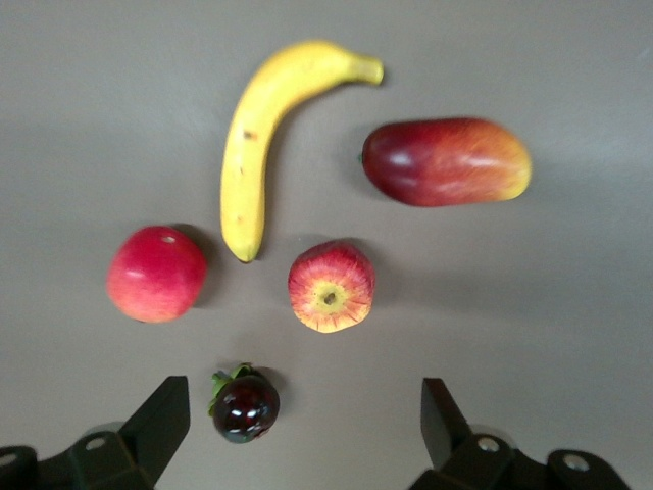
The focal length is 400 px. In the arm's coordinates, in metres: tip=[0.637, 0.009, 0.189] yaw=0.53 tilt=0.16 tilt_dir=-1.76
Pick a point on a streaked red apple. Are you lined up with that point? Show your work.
Streaked red apple: at (332, 278)
Spot straight below the gripper: (334, 296)
Offset right in the image ~ -0.002 m
Offset up in the image ~ 0.014 m
Image right, in the arm's axes = (cos(yaw), sin(yaw)) = (cos(0.53), sin(0.53)) = (0.863, 0.506)
Image up, in the arm's axes = (-sin(yaw), cos(yaw)) = (-0.506, 0.863)
Move = offset right * image right + offset up * image up = -0.002 * (0.863, 0.506) + 0.014 * (-0.506, 0.863) = (-0.009, 0.011) m
New position = tip + move = (0.637, 0.009) + (-0.009, 0.011) = (0.628, 0.020) m
Length of the move = sqrt((-0.009)**2 + 0.011**2) = 0.014 m
Lined up (within 0.02 m)? 0.014 < 0.02, so yes
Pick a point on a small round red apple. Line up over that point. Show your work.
Small round red apple: at (157, 270)
Spot straight below the gripper: (334, 296)
Offset right in the image ~ -0.136 m
Offset up in the image ~ 0.018 m
Image right, in the arm's axes = (cos(yaw), sin(yaw)) = (cos(0.53), sin(0.53)) = (0.863, 0.506)
Image up, in the arm's axes = (-sin(yaw), cos(yaw)) = (-0.506, 0.863)
Move = offset right * image right + offset up * image up = -0.136 * (0.863, 0.506) + 0.018 * (-0.506, 0.863) = (-0.126, -0.053) m
New position = tip + move = (0.637, 0.009) + (-0.126, -0.053) = (0.511, -0.044) m
Length of the move = sqrt((-0.126)**2 + (-0.053)**2) = 0.137 m
Lined up before the move (within 0.02 m)? 0.137 >= 0.02, so no
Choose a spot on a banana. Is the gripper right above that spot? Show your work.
Banana: at (307, 68)
Spot straight below the gripper: (334, 296)
Offset right in the image ~ -0.020 m
Offset up in the image ~ 0.164 m
Image right, in the arm's axes = (cos(yaw), sin(yaw)) = (cos(0.53), sin(0.53)) = (0.863, 0.506)
Image up, in the arm's axes = (-sin(yaw), cos(yaw)) = (-0.506, 0.863)
Move = offset right * image right + offset up * image up = -0.020 * (0.863, 0.506) + 0.164 * (-0.506, 0.863) = (-0.100, 0.131) m
New position = tip + move = (0.637, 0.009) + (-0.100, 0.131) = (0.537, 0.140) m
Length of the move = sqrt((-0.100)**2 + 0.131**2) = 0.165 m
Lined up (within 0.02 m)? 0.165 >= 0.02, so no
